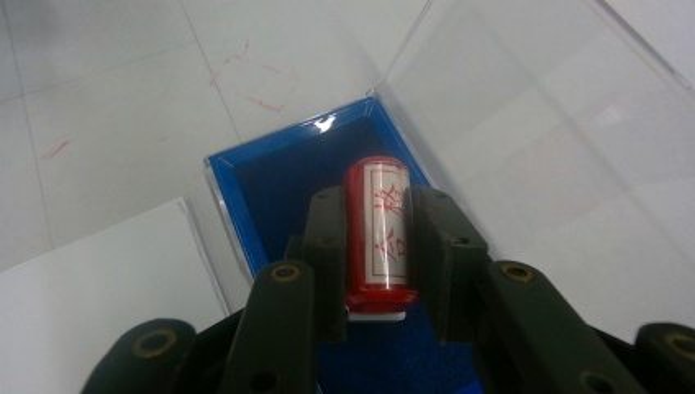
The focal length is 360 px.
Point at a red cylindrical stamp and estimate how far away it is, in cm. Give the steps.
Position in the image: (377, 178)
Endpoints: (379, 156), (381, 312)
Apparent size = sqrt((381 - 379)^2 + (312 - 156)^2) = 156 px
True size: about 4.1 cm
Distance = focal length * true size / apparent size = 360 * 4.1 / 156 = 9.5 cm
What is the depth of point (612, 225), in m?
0.168
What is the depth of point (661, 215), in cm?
17.1
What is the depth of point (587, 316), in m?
0.152
